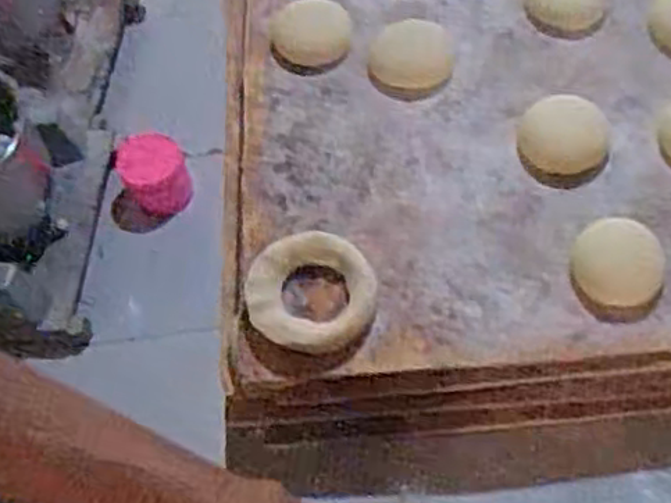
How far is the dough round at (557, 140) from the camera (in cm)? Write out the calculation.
Endpoints: (516, 135), (609, 135)
Actual span ~ 6.2 cm
Apparent span = 609 - 516 = 93 px
Focal length ~ 870 px
Distance = focal length * actual span / apparent span = 870 * 6.2 / 93 = 58.0 cm
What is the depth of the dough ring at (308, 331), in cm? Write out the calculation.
Endpoints: (242, 291), (378, 291)
Actual span ~ 8.1 cm
Apparent span = 378 - 242 = 136 px
Distance = focal length * actual span / apparent span = 870 * 8.1 / 136 = 51.8 cm
